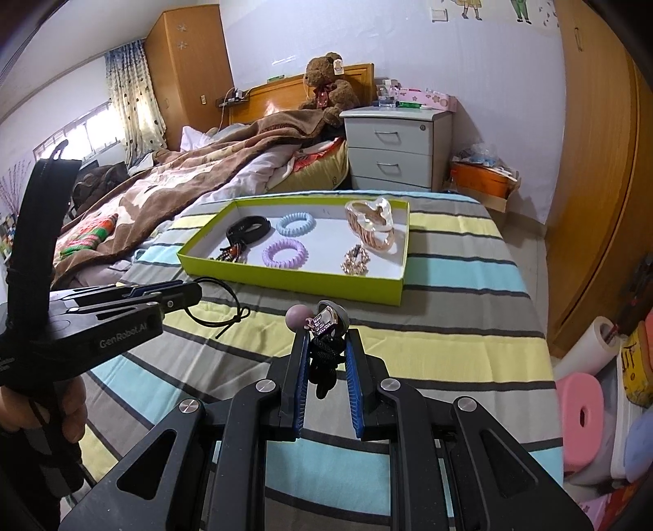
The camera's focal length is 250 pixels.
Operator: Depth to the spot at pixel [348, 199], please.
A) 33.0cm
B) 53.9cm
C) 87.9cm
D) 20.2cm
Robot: A
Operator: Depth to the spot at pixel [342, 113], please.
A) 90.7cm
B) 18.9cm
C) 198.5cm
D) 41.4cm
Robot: A
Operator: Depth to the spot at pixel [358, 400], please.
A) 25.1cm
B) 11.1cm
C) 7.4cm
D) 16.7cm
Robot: C
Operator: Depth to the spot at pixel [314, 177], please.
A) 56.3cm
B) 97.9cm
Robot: B
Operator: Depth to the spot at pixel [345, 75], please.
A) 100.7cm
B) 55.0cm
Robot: A
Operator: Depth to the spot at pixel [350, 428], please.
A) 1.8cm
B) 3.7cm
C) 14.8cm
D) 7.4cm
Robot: C
